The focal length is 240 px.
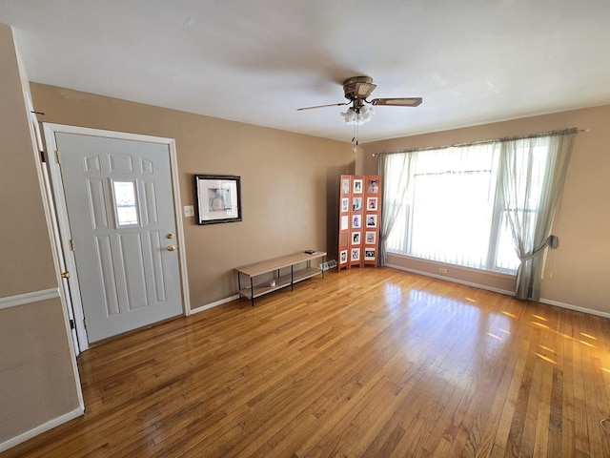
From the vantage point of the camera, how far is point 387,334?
2.61 meters

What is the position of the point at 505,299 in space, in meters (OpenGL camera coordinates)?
(2.86, -1.00, -3.45)

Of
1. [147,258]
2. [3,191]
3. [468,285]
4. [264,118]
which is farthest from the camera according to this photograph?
[468,285]

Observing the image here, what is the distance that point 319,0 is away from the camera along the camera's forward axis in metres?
1.23

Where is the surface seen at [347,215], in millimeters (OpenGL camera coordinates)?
(811, 264, -4625)

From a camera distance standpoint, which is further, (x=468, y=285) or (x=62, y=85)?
(x=468, y=285)

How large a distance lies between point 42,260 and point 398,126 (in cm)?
415

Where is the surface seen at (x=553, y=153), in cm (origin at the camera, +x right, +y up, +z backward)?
(311, 95, -303)

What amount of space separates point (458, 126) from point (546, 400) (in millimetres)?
3455

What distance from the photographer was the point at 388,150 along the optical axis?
464 cm

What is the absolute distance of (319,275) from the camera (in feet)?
14.7

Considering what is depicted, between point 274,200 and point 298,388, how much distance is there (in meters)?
2.61

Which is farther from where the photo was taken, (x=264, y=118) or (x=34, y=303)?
(x=264, y=118)

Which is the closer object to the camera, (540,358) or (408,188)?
(540,358)

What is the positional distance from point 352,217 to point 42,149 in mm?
4130

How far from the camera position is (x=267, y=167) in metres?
3.67

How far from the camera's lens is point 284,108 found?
2801 millimetres

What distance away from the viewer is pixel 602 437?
59.4 inches

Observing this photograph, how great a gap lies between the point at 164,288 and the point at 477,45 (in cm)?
362

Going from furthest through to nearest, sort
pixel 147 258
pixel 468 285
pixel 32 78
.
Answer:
pixel 468 285, pixel 147 258, pixel 32 78

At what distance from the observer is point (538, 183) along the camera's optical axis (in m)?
3.17

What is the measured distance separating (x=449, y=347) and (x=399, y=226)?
2626mm

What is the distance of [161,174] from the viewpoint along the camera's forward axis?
2.71 metres
